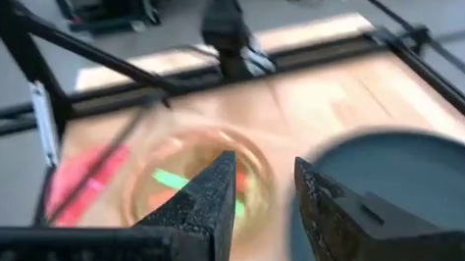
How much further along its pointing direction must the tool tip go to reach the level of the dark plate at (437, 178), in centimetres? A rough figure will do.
13
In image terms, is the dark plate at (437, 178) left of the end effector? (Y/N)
N.
